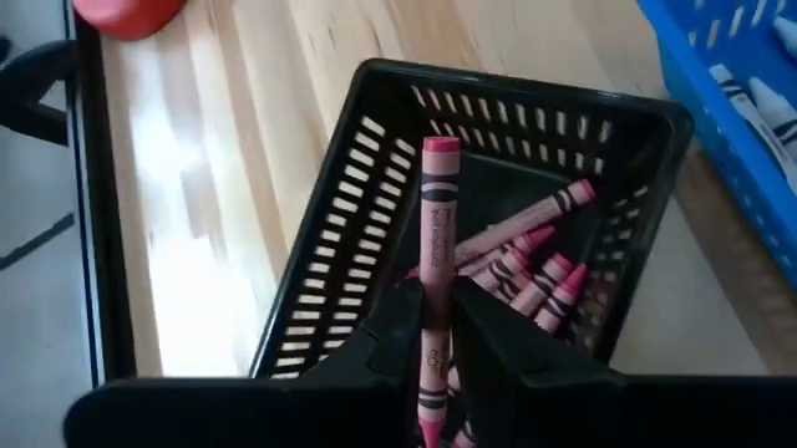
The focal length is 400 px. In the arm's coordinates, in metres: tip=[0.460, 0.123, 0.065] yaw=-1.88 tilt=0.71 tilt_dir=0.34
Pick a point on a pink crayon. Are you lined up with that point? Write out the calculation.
Pink crayon: at (435, 249)
Where the gripper would land if it went straight down: (504, 300)
Gap right in the picture ≈ 0.007 m (measured in the arm's xy plane; from this camera angle, the point appears left of the landing spot)
Gap up in the picture ≈ 0.012 m
Picture right, in the arm's axes = (cos(yaw), sin(yaw)) = (cos(-1.88), sin(-1.88)) = (-0.304, -0.953)
Picture up, in the arm's axes = (-sin(yaw), cos(yaw)) = (0.953, -0.304)
Move = gap right * picture right + gap up * picture up = 0.007 * (-0.304, -0.953) + 0.012 * (0.953, -0.304) = (0.009, -0.010) m
New position = tip + move = (0.460, 0.123) + (0.009, -0.010) = (0.469, 0.113) m
Distance to move = sqrt(0.009^2 + (-0.010)^2) = 0.013 m
Lined up (within 0.02 m)? 0.013 < 0.02, so yes
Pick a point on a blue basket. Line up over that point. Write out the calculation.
Blue basket: at (736, 86)
Where the gripper would land if it went straight down: (504, 300)
Gap right in the picture ≈ 0.089 m
Gap up in the picture ≈ 0.074 m
Picture right, in the arm's axes = (cos(yaw), sin(yaw)) = (cos(-1.88), sin(-1.88)) = (-0.304, -0.953)
Picture up, in the arm's axes = (-sin(yaw), cos(yaw)) = (0.953, -0.304)
Move = gap right * picture right + gap up * picture up = 0.089 * (-0.304, -0.953) + 0.074 * (0.953, -0.304) = (0.043, -0.107) m
New position = tip + move = (0.460, 0.123) + (0.043, -0.107) = (0.503, 0.016) m
Distance to move = sqrt(0.043^2 + (-0.107)^2) = 0.115 m
Lined up already (within 0.02 m)? 0.115 >= 0.02, so no
